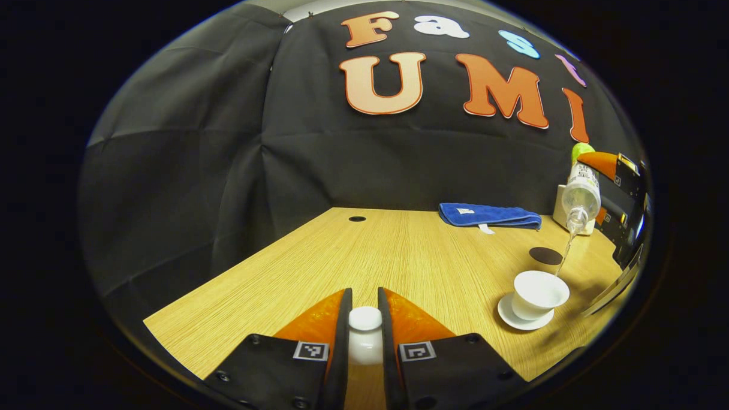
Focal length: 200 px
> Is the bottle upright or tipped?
Tipped, neck down
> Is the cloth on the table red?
No, the cloth is blue.
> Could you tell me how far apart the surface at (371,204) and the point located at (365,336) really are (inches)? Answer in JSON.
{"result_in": 25.7}
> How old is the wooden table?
The photo can't show how old the table is.
